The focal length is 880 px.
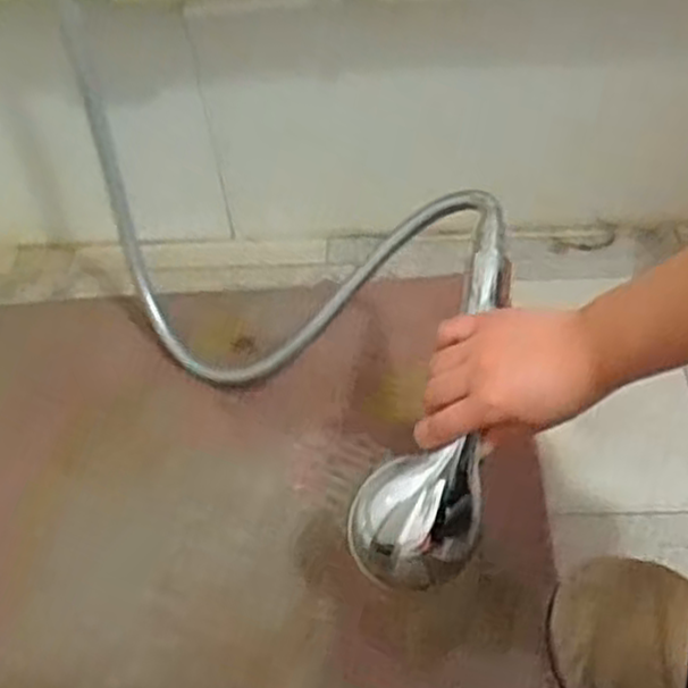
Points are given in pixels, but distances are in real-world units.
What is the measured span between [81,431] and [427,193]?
0.401 m

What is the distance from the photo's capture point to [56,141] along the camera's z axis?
778 millimetres

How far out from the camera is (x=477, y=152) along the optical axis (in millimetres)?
826

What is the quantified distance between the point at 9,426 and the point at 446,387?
39.6 cm

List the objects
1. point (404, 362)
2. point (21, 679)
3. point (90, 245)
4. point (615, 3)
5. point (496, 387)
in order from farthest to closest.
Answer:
point (90, 245), point (404, 362), point (615, 3), point (21, 679), point (496, 387)

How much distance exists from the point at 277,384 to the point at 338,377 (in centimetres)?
5.2

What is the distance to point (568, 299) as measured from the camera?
0.806 m

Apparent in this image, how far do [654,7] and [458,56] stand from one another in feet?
0.508

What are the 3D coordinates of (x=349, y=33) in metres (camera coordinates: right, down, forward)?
(0.005, -0.246, 0.711)

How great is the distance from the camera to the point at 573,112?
77.8 cm

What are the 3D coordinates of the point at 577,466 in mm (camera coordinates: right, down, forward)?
(190, 99, 701)

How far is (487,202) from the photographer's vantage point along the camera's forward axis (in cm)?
60.3

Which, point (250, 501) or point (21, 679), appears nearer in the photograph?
point (21, 679)

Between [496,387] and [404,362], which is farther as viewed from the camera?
[404,362]

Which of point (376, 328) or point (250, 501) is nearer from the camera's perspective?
point (250, 501)

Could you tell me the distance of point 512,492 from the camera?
641 millimetres

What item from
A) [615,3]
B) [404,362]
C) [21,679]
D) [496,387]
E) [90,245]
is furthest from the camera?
[90,245]

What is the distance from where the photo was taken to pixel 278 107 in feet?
2.573

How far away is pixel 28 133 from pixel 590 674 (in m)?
0.632

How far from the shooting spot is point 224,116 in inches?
30.93

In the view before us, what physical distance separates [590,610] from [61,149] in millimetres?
594

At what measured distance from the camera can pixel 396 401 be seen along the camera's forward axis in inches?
27.81

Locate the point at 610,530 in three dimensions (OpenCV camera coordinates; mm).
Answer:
(192, 135, 618)
